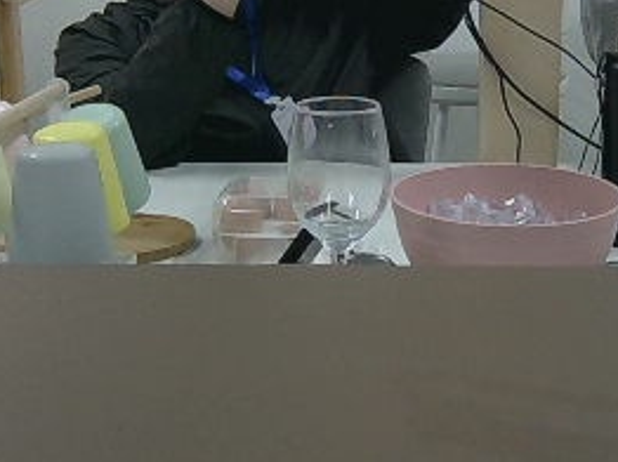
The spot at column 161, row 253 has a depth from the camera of 107.3 centimetres.
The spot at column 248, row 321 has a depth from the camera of 64.5 centimetres.
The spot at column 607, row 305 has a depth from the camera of 65.0 centimetres.
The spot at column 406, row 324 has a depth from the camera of 63.3 centimetres.
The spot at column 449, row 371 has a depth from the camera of 57.0 centimetres.
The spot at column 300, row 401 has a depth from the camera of 54.5 centimetres.
